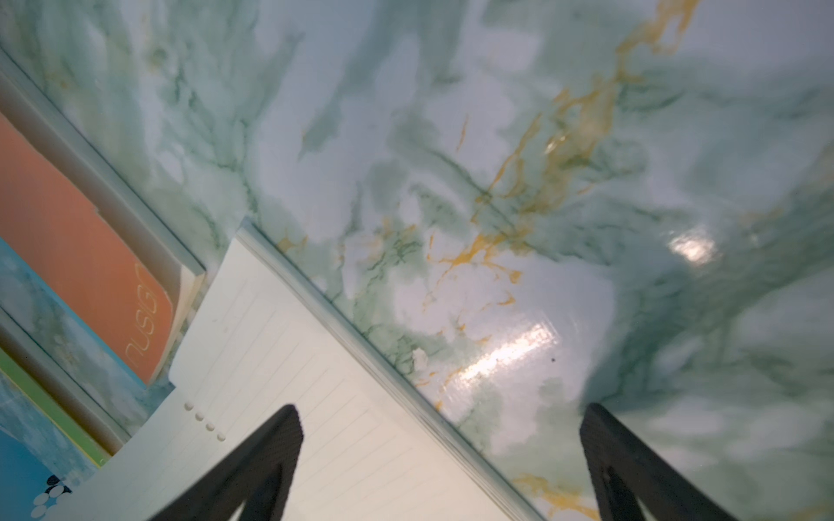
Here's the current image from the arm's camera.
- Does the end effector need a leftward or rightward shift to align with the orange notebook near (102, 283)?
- left
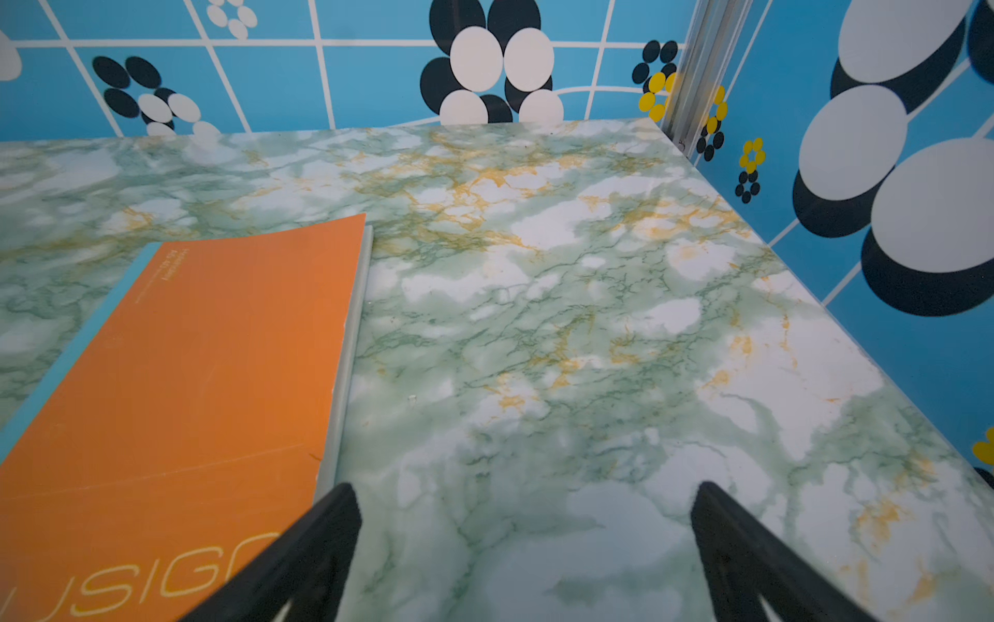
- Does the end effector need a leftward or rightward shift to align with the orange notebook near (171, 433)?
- left
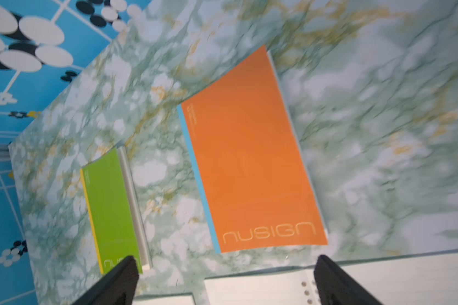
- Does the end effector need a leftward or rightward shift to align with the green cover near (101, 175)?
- left
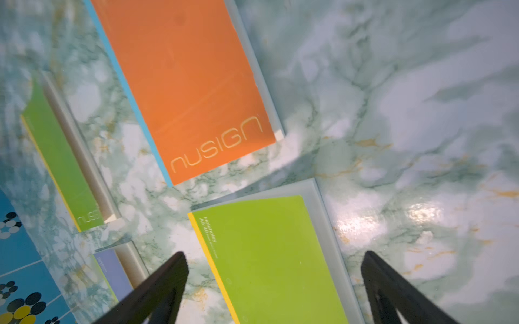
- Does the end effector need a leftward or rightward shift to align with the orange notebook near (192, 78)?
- left
